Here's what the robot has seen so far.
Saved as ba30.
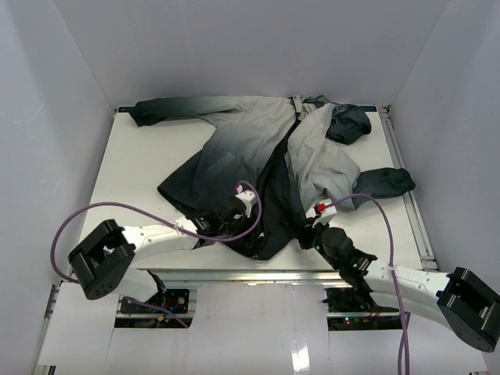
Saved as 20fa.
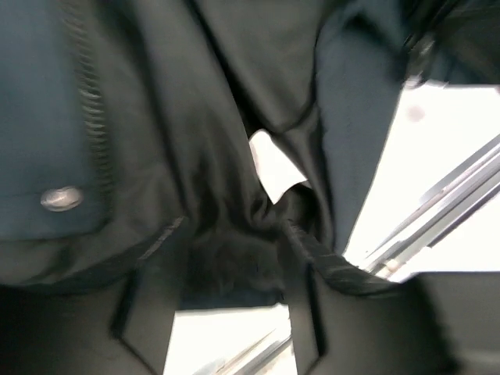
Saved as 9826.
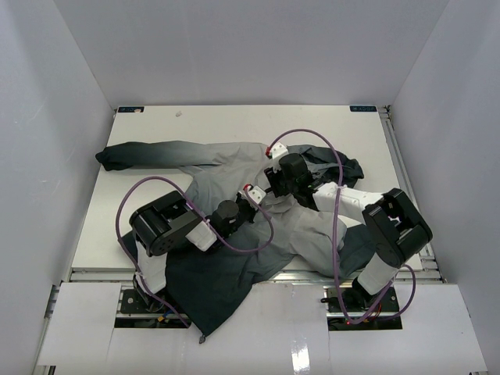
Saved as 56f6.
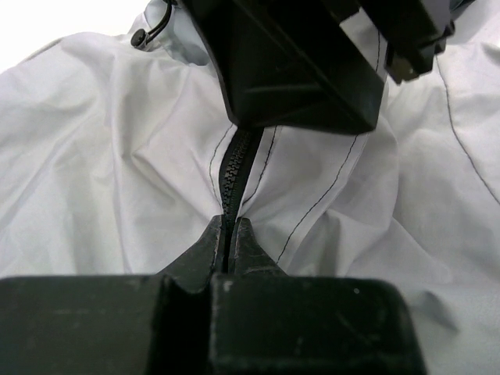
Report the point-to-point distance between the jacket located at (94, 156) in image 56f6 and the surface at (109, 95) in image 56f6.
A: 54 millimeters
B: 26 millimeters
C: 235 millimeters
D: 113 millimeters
A: 54 millimeters
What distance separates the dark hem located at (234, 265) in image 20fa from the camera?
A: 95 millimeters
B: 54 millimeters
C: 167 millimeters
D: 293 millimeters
C: 167 millimeters
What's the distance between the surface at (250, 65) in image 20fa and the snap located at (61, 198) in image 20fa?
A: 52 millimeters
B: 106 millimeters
B: 106 millimeters
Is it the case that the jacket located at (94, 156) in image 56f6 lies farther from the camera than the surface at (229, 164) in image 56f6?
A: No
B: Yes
B: Yes
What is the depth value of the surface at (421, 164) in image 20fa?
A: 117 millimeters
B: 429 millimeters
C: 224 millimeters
C: 224 millimeters
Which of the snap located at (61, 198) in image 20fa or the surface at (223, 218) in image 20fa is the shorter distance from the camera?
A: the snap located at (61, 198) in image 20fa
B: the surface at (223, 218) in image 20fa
A: the snap located at (61, 198) in image 20fa
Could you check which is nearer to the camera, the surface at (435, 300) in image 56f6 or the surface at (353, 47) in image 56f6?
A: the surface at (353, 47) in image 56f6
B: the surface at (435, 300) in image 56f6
A: the surface at (353, 47) in image 56f6
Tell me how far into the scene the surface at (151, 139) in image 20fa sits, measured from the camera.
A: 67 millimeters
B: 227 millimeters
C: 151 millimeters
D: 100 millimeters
C: 151 millimeters
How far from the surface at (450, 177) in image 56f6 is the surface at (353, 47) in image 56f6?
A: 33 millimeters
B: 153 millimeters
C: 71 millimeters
B: 153 millimeters
